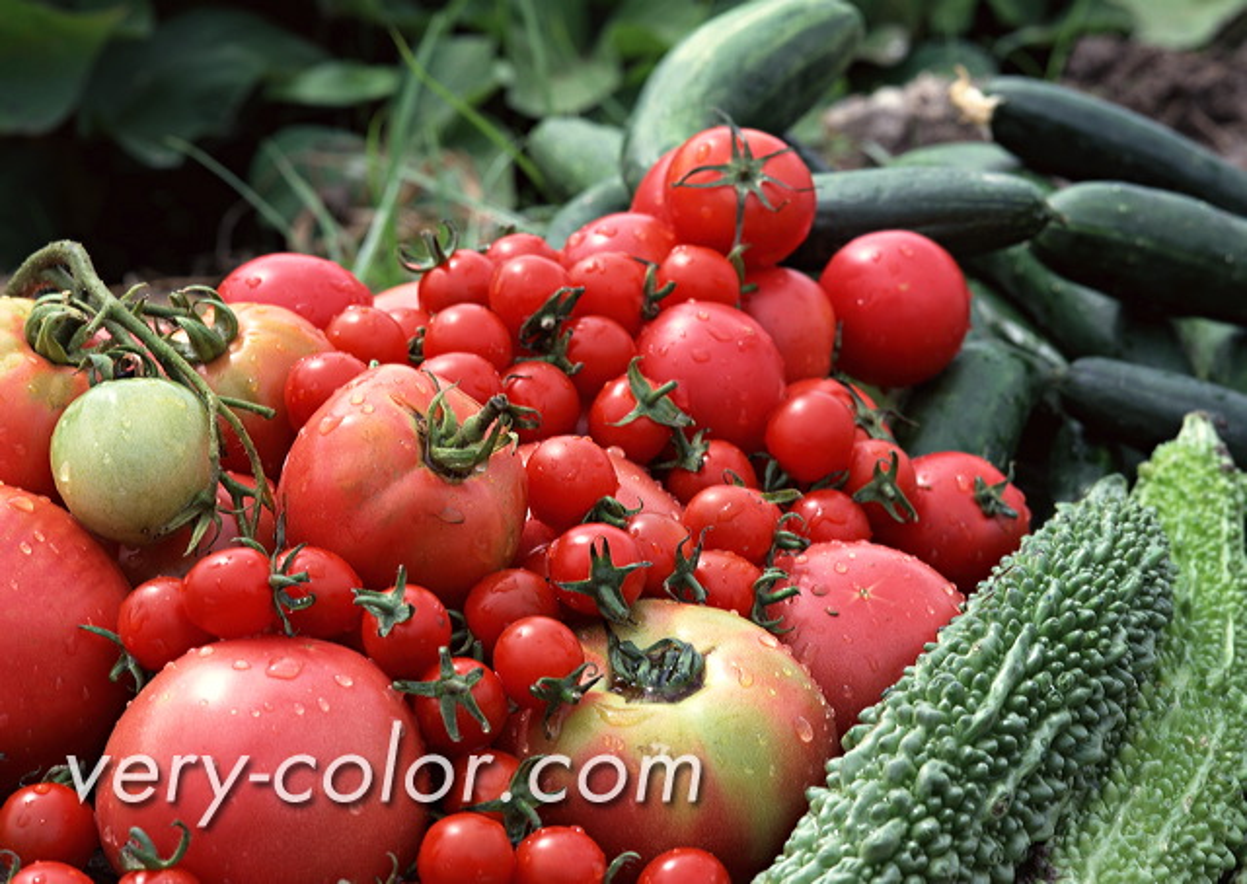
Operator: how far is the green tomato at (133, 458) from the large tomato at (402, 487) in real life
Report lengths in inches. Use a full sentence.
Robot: The straight-line distance between the large tomato at (402, 487) and the green tomato at (133, 458) is 3.3 inches.
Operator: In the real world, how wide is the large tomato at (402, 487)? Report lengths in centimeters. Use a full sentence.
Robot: The breadth of the large tomato at (402, 487) is about 7.9 centimeters.
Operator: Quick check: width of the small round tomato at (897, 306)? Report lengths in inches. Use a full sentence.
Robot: The width of the small round tomato at (897, 306) is 2.3 inches.
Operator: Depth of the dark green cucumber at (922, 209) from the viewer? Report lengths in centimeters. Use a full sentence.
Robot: Seen from the camera, the dark green cucumber at (922, 209) lies at a depth of 99.4 centimeters.
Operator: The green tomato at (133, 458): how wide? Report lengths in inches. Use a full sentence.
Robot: In reality, the green tomato at (133, 458) is 2.1 inches wide.
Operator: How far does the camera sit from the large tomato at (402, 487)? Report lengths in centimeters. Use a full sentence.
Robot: The camera sees the large tomato at (402, 487) at a depth of 68.1 centimeters.
